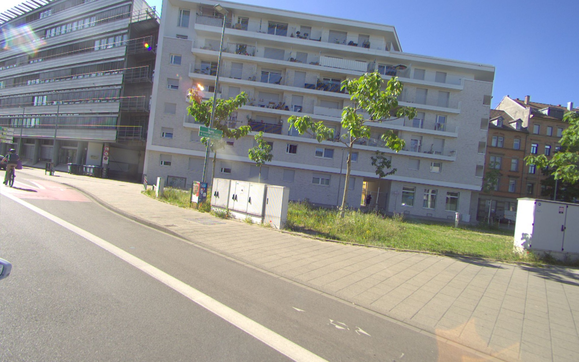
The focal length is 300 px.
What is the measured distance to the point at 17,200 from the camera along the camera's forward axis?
35.3ft

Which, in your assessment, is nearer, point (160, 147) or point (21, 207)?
point (21, 207)

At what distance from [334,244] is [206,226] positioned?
4.01m

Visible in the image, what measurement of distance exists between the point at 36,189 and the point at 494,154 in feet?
202

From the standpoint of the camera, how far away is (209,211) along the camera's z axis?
12505 millimetres

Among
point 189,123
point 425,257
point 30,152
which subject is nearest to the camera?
point 425,257

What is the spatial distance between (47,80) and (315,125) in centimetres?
5024

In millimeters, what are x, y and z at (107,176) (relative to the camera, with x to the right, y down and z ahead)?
(-23056, -1541, 37367)

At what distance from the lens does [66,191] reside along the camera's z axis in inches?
690

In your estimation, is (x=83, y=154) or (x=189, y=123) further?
(x=83, y=154)

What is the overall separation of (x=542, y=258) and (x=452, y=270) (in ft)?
15.8

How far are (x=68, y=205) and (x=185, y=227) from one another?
590 cm

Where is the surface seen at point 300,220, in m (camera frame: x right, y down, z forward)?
(0.39, 1.26, 12.53)

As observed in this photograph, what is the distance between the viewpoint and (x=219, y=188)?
12090mm

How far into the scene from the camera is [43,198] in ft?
40.3

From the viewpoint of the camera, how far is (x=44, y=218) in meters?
7.91

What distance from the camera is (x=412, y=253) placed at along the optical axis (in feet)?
27.3

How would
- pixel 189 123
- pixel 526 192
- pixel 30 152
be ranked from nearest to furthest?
pixel 189 123
pixel 30 152
pixel 526 192

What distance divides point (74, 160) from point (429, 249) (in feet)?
156

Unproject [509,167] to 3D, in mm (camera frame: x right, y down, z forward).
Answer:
(38382, -3621, 52299)

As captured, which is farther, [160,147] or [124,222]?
[160,147]

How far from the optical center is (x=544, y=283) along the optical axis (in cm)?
664

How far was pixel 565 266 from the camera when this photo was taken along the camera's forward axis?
900cm
